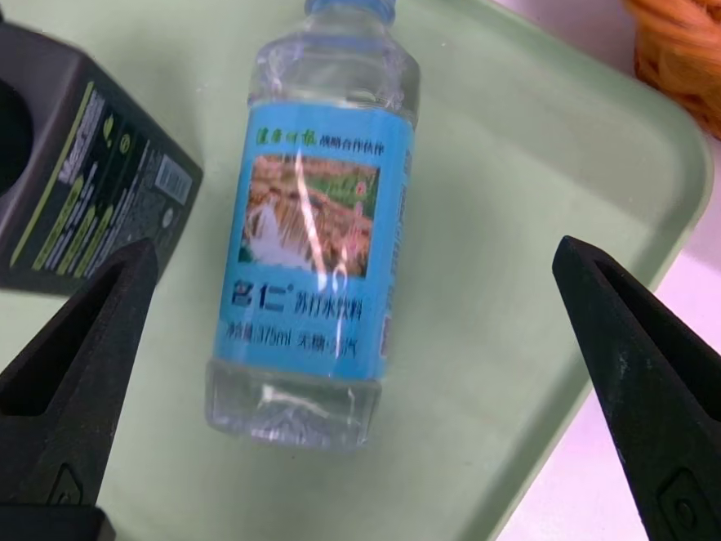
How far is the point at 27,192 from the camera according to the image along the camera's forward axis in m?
0.118

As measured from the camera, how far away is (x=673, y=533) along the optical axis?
0.264ft

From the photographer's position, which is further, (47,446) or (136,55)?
(136,55)

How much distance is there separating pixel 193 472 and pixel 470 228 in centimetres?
15.1

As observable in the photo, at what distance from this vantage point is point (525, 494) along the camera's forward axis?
21.1 centimetres

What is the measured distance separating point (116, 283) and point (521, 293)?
6.43 inches

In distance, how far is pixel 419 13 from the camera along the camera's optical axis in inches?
9.07

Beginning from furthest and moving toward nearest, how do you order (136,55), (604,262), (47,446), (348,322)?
(136,55) → (348,322) → (604,262) → (47,446)

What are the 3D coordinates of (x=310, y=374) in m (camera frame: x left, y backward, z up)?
(0.015, -0.156, -0.031)

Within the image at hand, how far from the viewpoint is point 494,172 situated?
0.223 metres

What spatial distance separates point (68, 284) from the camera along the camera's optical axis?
0.148m

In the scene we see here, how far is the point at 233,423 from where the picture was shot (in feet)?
0.524

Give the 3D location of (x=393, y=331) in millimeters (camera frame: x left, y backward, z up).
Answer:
(-12, -216, -25)

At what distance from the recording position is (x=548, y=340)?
0.708 ft

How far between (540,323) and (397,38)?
0.133 meters

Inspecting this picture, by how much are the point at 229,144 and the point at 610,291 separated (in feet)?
0.556

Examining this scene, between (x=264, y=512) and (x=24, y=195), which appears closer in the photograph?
(x=24, y=195)

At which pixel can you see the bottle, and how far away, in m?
(312, 242), 0.159 m
